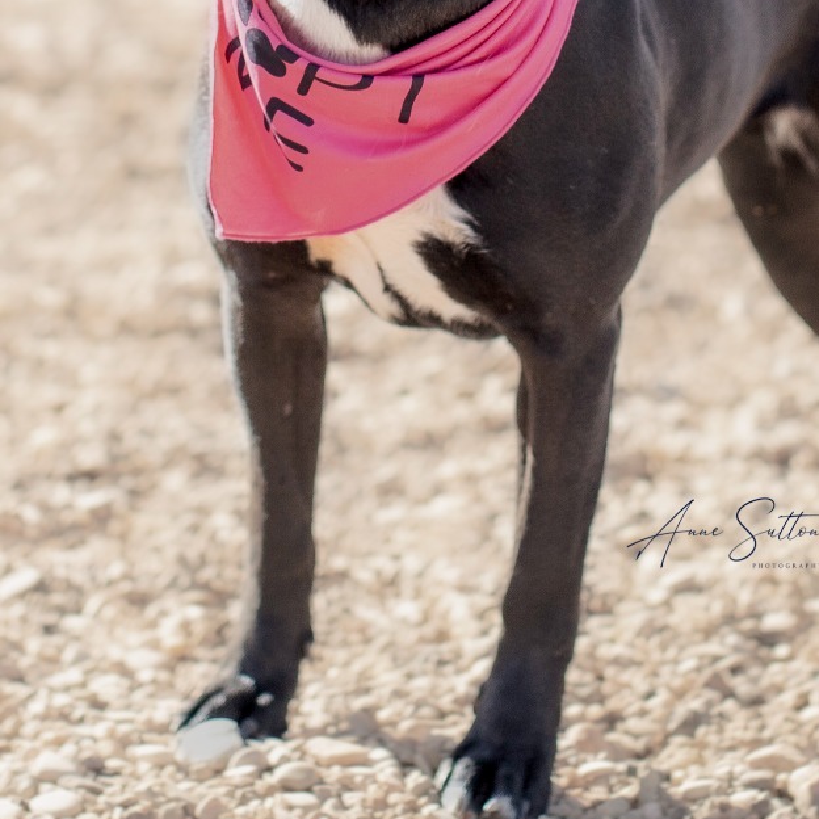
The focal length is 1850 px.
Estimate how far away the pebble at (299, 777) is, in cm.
322.5
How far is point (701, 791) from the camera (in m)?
3.277
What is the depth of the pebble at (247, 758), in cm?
328.3
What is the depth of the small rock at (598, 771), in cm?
334.8
